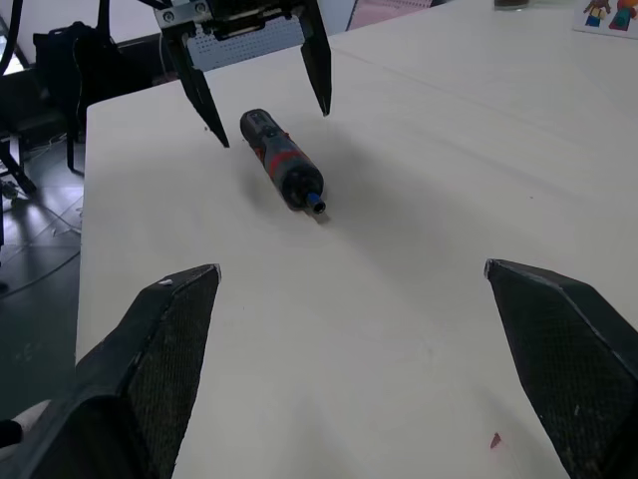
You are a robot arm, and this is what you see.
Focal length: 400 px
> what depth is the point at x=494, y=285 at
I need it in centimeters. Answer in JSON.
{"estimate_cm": 10.1}
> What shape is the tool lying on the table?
It is roughly cylindrical, with a narrow tip at one end.
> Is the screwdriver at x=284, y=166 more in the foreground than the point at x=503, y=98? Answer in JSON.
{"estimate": true}
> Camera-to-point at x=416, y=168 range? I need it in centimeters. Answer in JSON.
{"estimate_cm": 31.3}
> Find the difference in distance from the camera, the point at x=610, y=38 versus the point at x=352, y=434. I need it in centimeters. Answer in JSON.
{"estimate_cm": 31.4}
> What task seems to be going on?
A robot gripper seems to be reaching to pick up a tool from the table.
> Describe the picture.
A dark gray and red screwdriver-like tool lies on a white table beneath a black robotic gripper, with another gripper's dark fingers in the foreground.
